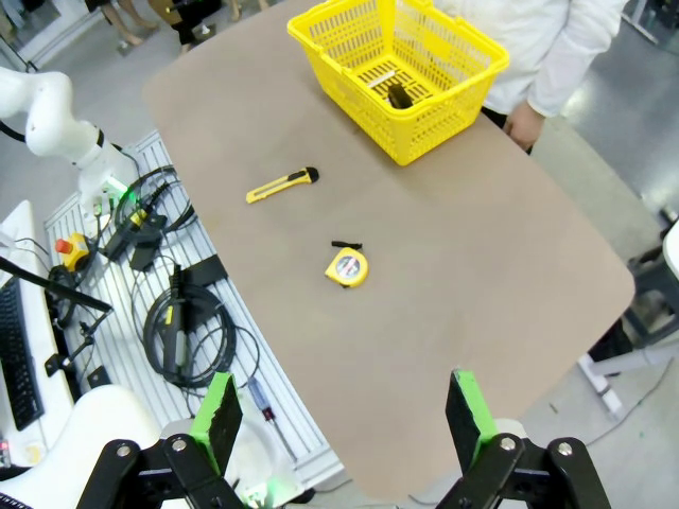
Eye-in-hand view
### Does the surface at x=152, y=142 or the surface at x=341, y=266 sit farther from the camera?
The surface at x=152, y=142 is the farther one.

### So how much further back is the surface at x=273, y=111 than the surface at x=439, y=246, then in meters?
0.163 m farther.

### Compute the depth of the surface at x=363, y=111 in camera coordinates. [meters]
It's about 0.640 m away.

